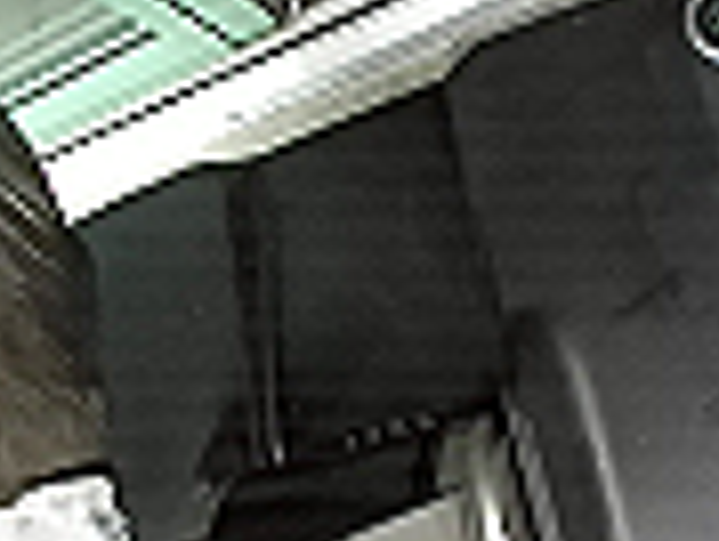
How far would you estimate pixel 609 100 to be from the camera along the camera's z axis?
17.13 inches

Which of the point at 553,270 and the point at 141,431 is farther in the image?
the point at 141,431

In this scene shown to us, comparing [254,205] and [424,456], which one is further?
[254,205]

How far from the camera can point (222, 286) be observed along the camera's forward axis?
55.7cm

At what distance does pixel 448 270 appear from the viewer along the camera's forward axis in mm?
482

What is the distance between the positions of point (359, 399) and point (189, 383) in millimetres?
131

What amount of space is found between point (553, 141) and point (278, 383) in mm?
253

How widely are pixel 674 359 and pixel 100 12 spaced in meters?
0.714

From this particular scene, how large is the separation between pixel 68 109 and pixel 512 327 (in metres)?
0.881

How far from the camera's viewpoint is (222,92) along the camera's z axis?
93.2 centimetres

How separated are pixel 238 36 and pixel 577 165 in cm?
53.9

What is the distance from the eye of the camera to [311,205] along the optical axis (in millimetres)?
559

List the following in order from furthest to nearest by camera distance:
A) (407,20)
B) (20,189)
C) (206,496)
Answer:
(407,20)
(206,496)
(20,189)

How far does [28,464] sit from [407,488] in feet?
0.540

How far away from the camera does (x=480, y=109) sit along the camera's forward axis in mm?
480

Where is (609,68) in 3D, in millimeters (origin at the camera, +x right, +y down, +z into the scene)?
(155, -125, 439)

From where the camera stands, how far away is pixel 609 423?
386 mm

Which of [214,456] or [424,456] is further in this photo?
[214,456]

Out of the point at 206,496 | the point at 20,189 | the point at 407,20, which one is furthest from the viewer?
the point at 407,20

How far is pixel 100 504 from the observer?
1.180 feet

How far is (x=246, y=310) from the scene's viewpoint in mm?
547

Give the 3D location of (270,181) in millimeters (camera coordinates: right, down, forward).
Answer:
(-68, -69, 585)

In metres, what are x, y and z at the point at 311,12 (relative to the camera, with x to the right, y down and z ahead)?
(-0.049, -0.273, 0.790)
